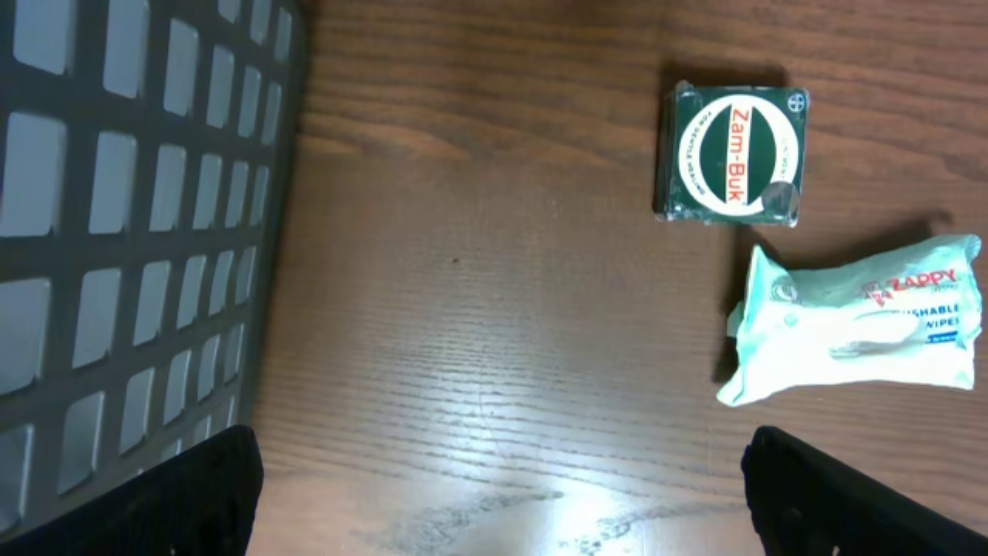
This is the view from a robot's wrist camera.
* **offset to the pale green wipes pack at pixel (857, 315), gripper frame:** right by 16.3 cm, down by 4.2 cm, forward by 12.4 cm
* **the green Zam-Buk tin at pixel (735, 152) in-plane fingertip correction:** right by 11.1 cm, up by 2.3 cm
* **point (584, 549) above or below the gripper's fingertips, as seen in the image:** below
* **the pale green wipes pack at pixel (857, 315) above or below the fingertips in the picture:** above
